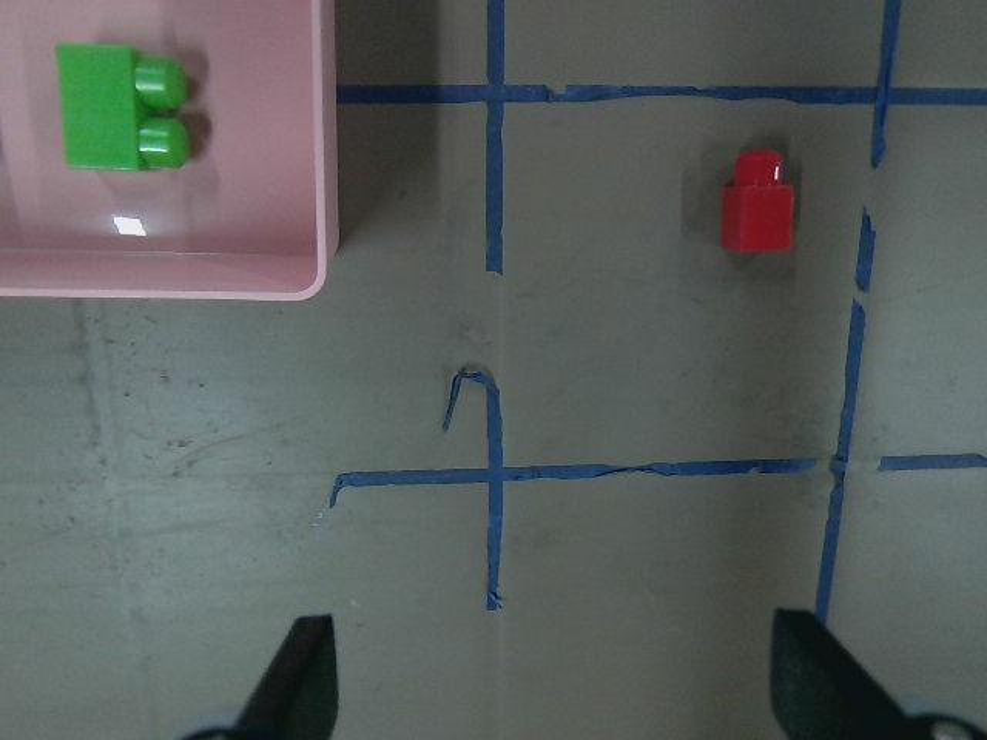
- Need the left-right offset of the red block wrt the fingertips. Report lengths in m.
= right: 0.14
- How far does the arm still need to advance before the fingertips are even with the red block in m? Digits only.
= 0.27
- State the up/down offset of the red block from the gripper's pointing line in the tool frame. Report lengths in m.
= up: 0.12
